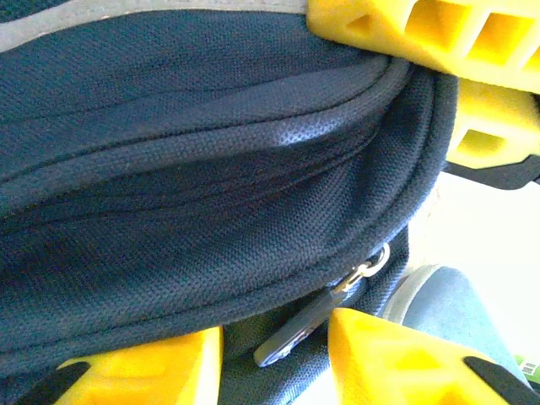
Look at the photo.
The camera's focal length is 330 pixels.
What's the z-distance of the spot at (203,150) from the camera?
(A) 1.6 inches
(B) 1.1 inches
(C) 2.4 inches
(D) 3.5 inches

C

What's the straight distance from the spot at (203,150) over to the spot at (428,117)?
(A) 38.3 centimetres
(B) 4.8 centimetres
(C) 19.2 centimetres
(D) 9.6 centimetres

B

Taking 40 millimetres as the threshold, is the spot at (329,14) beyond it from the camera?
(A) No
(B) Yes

B

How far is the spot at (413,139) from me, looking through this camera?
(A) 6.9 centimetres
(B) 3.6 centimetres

A

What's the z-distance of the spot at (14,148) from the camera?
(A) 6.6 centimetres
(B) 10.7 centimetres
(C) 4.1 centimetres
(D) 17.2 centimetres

A

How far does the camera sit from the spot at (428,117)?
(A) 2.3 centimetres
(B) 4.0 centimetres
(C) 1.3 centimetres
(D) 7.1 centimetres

D

